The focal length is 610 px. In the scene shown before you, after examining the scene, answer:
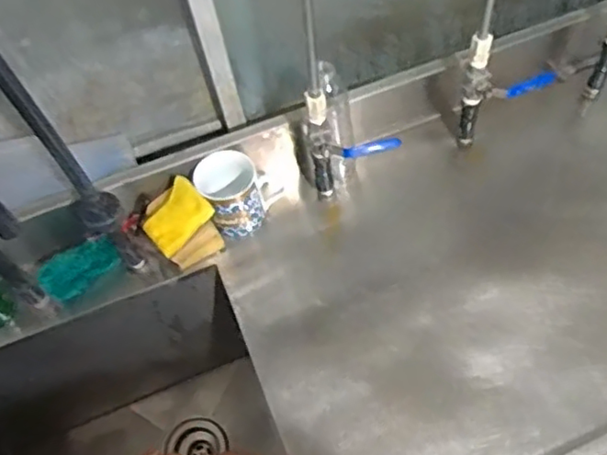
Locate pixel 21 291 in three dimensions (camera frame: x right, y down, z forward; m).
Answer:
(-0.391, 0.093, 0.877)

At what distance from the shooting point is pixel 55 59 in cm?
87.3

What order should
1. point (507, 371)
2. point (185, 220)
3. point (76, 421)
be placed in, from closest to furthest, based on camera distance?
1. point (507, 371)
2. point (185, 220)
3. point (76, 421)

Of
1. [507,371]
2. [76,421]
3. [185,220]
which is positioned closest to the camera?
[507,371]

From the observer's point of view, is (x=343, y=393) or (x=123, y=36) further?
(x=123, y=36)

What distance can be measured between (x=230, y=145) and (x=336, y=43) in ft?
0.72

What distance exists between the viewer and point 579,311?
0.83 m

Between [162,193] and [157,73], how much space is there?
7.21 inches

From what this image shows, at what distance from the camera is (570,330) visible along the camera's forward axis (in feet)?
2.66

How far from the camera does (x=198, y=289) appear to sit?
95.5 centimetres

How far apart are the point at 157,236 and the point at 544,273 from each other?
1.817ft

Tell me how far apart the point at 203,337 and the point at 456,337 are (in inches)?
18.25

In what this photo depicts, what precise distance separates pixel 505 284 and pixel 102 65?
2.119 ft

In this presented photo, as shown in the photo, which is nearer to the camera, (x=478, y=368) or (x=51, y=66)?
(x=478, y=368)

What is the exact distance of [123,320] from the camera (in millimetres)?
929

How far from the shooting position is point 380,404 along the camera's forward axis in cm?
77.0

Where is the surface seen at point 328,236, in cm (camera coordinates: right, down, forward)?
(4.0, 1.7, 94.0)

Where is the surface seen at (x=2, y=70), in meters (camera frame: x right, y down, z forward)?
(-0.274, -0.140, 0.600)

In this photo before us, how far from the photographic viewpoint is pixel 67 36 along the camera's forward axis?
85.2cm

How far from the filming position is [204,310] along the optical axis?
3.297 feet

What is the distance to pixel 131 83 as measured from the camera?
950 millimetres

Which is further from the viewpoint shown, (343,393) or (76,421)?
(76,421)

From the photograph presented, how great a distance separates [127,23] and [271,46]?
198 millimetres
